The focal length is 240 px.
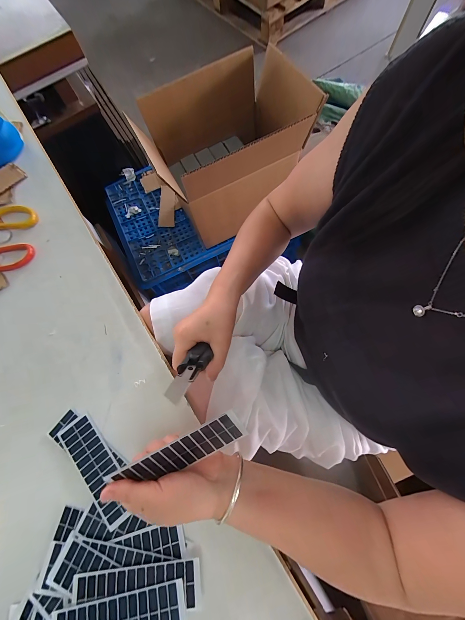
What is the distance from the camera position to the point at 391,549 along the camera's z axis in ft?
0.779

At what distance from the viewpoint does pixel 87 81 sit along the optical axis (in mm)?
799

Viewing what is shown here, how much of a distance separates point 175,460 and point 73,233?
39.3 cm

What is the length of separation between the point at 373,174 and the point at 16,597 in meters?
0.581

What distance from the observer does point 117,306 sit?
0.368m

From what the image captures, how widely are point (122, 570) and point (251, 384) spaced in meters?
0.251

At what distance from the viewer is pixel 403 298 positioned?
0.661 feet

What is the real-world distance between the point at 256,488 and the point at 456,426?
0.182 meters

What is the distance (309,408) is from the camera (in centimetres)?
38.2

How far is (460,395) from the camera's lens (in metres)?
0.173

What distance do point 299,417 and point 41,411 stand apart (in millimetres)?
369

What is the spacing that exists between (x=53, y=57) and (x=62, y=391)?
0.731 meters

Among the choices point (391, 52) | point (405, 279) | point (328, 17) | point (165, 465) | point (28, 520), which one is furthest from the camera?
point (328, 17)

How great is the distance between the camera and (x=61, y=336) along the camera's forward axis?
360 millimetres

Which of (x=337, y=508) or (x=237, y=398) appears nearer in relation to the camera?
(x=337, y=508)

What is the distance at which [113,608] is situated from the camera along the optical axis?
25.1 centimetres

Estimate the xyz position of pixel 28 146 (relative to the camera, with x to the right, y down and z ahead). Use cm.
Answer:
(-38.4, -30.7, 45.4)

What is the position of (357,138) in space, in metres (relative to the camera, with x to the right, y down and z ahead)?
(0.116, -0.159, 0.224)

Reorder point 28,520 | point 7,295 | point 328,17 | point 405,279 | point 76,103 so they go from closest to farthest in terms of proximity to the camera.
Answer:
point 405,279
point 28,520
point 7,295
point 76,103
point 328,17

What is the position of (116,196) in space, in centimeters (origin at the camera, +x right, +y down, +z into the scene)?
(-41.9, -40.9, 87.0)

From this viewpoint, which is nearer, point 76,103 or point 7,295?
point 7,295

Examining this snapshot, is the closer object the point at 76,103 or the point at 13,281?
the point at 13,281

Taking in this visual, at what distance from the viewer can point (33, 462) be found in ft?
1.029
